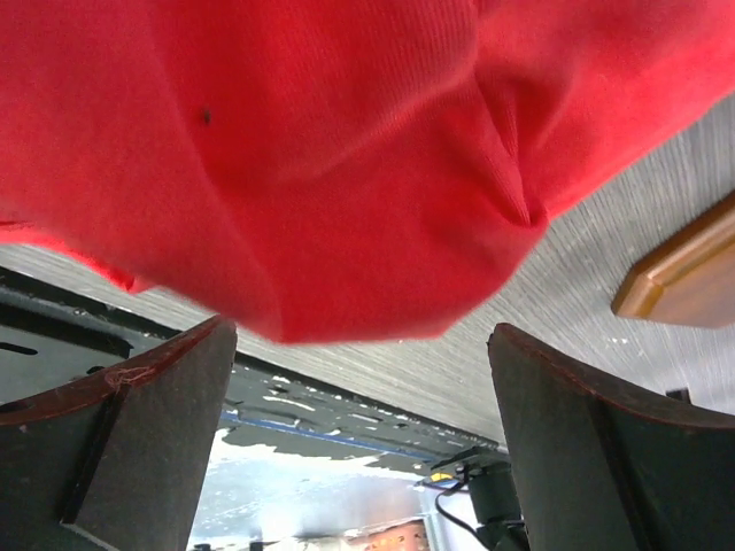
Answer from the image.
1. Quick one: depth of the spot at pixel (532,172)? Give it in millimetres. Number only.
165
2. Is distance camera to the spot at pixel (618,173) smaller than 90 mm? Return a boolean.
False
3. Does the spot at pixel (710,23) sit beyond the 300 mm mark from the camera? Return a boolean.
False
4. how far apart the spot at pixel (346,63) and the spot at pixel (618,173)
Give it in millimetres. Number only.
125
